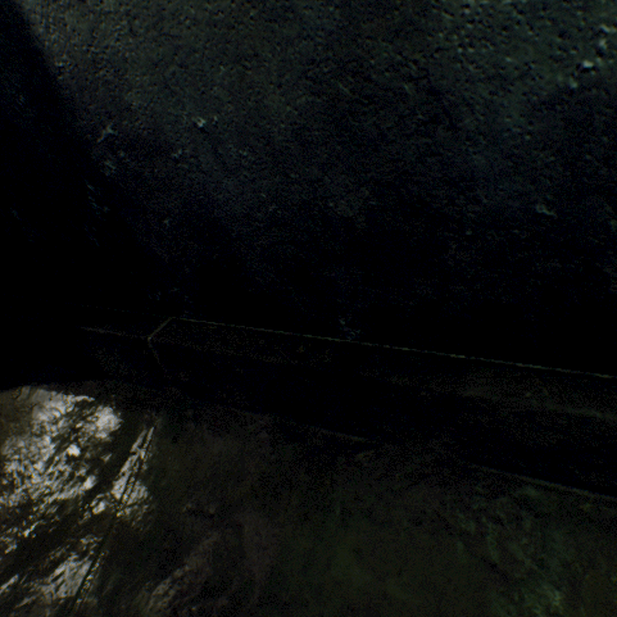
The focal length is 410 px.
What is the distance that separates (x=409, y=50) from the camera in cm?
60

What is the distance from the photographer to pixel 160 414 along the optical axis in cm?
132

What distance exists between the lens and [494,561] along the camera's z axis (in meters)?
0.84

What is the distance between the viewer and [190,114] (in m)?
0.84

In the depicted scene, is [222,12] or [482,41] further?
[222,12]

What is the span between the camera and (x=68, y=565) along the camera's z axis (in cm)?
121

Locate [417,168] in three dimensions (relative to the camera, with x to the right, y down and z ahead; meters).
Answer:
(0.20, -0.25, 0.71)

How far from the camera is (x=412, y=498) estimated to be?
939 mm

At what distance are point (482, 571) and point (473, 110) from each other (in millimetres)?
874

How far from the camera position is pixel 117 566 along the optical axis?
116 cm

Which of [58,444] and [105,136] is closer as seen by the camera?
[105,136]

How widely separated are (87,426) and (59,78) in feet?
3.36

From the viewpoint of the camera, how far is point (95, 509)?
1266 millimetres

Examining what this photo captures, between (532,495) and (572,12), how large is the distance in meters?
0.88

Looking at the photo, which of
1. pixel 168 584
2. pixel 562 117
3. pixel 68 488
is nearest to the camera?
pixel 562 117

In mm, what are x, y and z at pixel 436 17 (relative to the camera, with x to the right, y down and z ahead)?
(187, -423, 562)

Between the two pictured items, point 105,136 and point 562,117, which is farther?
point 105,136

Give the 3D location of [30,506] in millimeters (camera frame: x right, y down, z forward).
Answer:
(-855, 605, 1363)

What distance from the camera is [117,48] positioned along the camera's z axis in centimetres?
82

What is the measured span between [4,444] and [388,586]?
1.38 metres

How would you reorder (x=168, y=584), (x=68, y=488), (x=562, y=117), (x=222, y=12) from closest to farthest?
1. (x=562, y=117)
2. (x=222, y=12)
3. (x=168, y=584)
4. (x=68, y=488)

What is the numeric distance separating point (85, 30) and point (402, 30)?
2.13ft

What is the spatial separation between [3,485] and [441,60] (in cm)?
175
